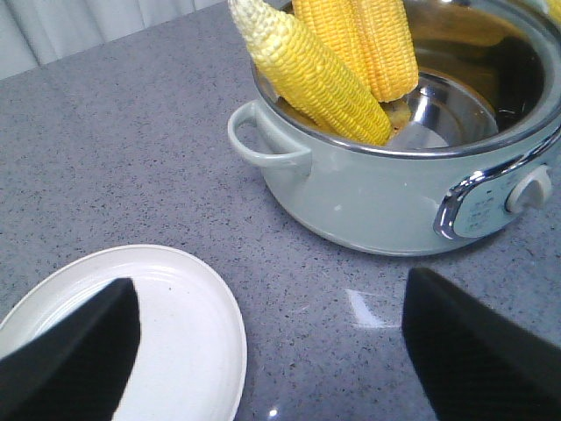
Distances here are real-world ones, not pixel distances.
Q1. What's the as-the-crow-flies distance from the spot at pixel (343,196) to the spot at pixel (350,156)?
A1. The spot at pixel (343,196) and the spot at pixel (350,156) are 3.9cm apart.

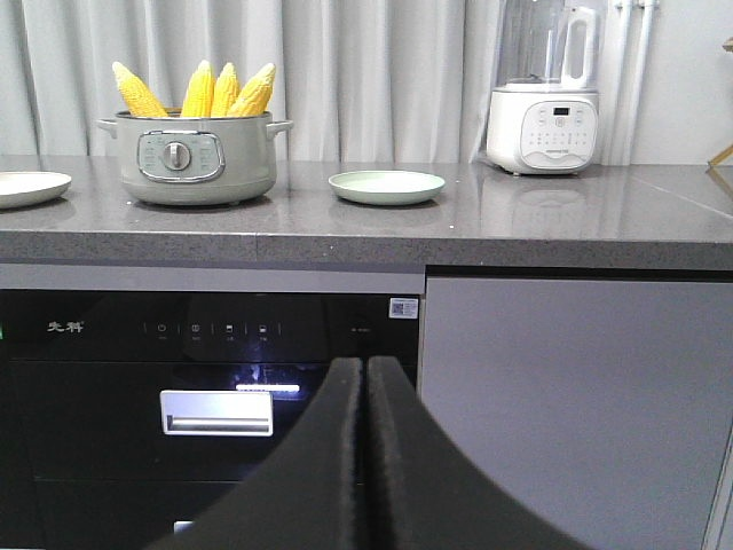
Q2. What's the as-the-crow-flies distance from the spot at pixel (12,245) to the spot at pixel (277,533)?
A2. The spot at pixel (12,245) and the spot at pixel (277,533) are 83.4cm apart.

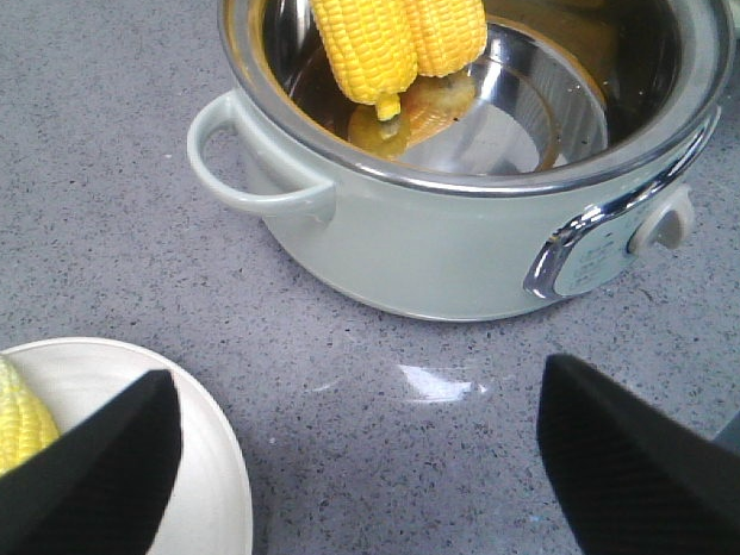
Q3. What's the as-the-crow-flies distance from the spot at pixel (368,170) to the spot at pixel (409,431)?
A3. The spot at pixel (368,170) and the spot at pixel (409,431) are 15.1cm apart.

